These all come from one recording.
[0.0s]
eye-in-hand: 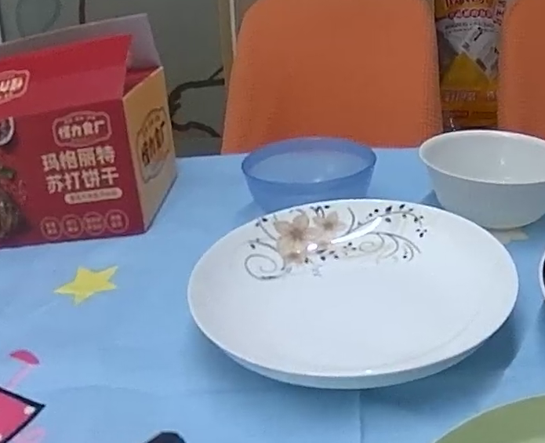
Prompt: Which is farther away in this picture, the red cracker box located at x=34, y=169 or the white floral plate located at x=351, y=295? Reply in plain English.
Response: The red cracker box sits farther back.

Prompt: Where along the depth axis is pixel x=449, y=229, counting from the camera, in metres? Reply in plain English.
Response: About 0.359 meters.

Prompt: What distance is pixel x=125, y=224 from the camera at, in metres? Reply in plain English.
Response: I'd estimate 0.456 meters.

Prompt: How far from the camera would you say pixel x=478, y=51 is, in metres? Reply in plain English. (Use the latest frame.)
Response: About 1.237 meters.

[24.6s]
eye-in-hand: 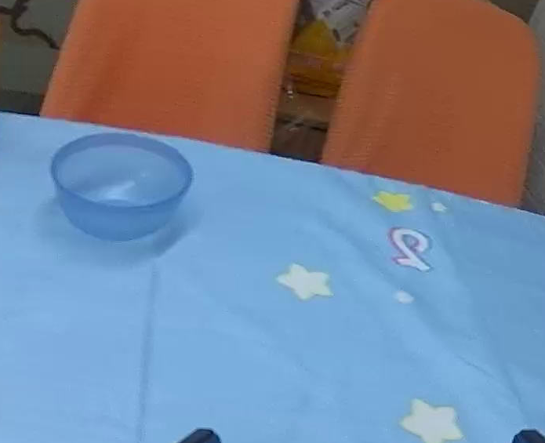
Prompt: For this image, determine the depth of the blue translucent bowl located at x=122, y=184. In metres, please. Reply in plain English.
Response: Around 0.458 meters.

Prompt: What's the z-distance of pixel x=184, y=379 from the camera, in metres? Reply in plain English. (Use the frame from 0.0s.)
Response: I'd say 0.294 meters.

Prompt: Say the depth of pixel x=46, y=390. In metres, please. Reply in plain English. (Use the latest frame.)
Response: 0.287 meters, roughly.

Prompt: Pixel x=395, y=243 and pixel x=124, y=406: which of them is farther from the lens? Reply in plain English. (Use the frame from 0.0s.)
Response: Pixel x=395, y=243, it's more distant.

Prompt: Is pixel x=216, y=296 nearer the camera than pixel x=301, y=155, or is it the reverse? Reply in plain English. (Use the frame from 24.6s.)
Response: That would be pixel x=216, y=296.

